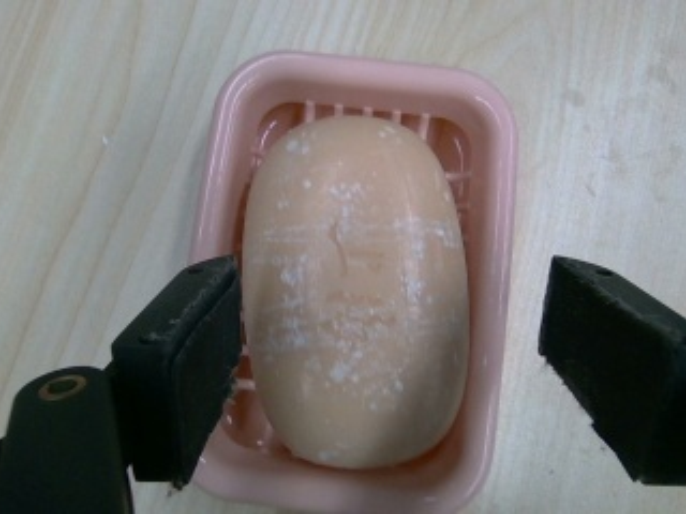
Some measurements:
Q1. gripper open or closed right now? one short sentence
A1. The gripper is open.

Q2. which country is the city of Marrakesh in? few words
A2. Morocco

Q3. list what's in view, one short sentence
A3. A bar of soap in a pink dish on a light wood-grain surface, with the black gripper fingers on either side.

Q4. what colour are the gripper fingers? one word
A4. Black

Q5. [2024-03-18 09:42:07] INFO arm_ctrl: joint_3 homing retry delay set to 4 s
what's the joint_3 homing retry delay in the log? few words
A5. 4 s

Q6. Find the depth of the pink soap dish @ (496, 161). [cm] Round it.
A6. 13 cm.

